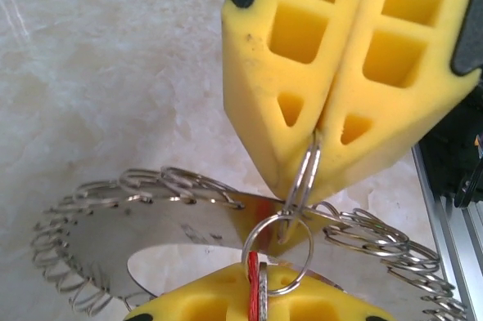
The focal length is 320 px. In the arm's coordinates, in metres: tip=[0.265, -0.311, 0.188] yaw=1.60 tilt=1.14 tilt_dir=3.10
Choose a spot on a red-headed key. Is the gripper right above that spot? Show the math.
Red-headed key: pixel (253, 296)
Going straight down, the gripper lands at: (259, 281)
Gap right in the image ≈ -0.005 m
Gap up in the image ≈ -0.011 m
Image right, in the arm's axes = (cos(yaw), sin(yaw)) = (cos(1.60), sin(1.60)) = (-0.029, 1.000)
Image up, in the arm's axes = (-sin(yaw), cos(yaw)) = (-1.000, -0.029)
Move = gap right · image right + gap up · image up = -0.005 · (-0.029, 1.000) + (-0.011) · (-1.000, -0.029) = (0.011, -0.005) m
Goal = tip + move = (0.265, -0.311) + (0.011, -0.005) = (0.276, -0.316) m
Length of the move = √(0.011² + (-0.005)²) = 0.012 m
Lined up (within 0.02 m)? 0.012 < 0.02, so yes
